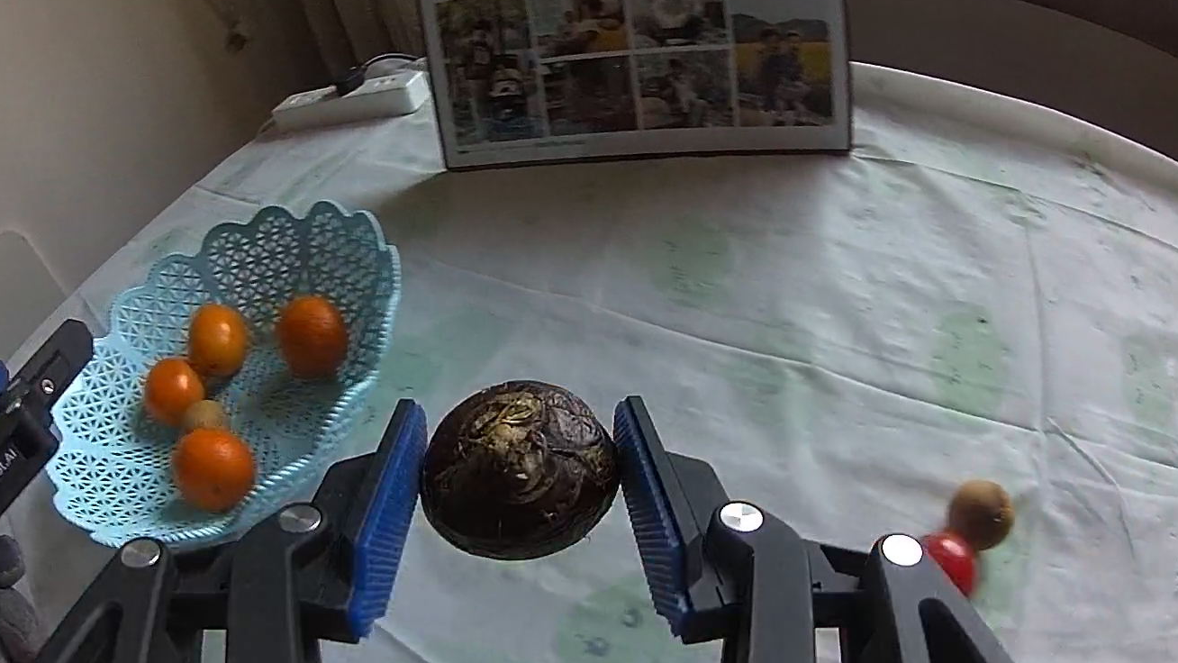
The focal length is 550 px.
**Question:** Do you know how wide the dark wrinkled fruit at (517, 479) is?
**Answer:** I'd put it at 3.9cm.

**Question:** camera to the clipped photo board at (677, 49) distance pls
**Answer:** About 32.9cm from the camera.

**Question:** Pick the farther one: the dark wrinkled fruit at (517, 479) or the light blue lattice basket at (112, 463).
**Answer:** The light blue lattice basket sits farther back.

